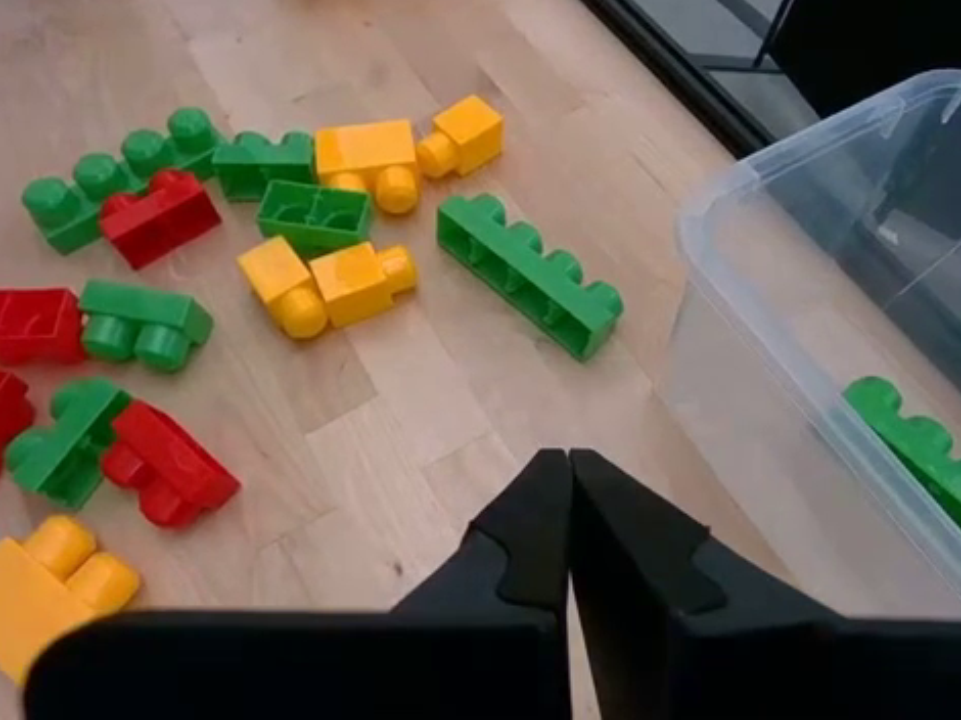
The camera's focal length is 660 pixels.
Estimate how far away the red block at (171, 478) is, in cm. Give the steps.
True size ≈ 6.7 cm
Opposite edges: (114, 421), (203, 510)
Size in the image = √((203 - 114)² + (510 - 421)²) = 126 px
Distance = focal length · true size / size in the image = 660 · 6.7 / 126 = 35.1 cm
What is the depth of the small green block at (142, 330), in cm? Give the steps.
True size ≈ 3.9 cm
Opposite edges: (137, 357), (151, 289)
Size in the image = √((151 - 137)² + (357 - 289)²) = 69 px
Distance = focal length · true size / size in the image = 660 · 3.9 / 69 = 37.3 cm
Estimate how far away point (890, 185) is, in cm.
34.5
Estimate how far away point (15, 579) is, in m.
0.301
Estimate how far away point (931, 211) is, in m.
0.343
